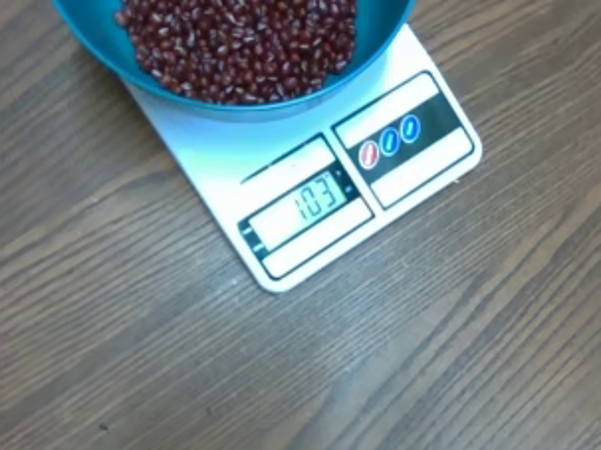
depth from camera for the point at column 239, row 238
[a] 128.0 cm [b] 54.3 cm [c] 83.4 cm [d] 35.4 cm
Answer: [d]
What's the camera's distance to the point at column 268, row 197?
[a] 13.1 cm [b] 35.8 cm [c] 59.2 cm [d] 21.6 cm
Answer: [b]
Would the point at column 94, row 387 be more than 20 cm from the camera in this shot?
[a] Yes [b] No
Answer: [a]
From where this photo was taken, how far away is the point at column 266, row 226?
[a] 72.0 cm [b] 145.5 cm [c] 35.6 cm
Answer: [c]
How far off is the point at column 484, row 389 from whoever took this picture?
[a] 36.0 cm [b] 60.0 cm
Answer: [a]
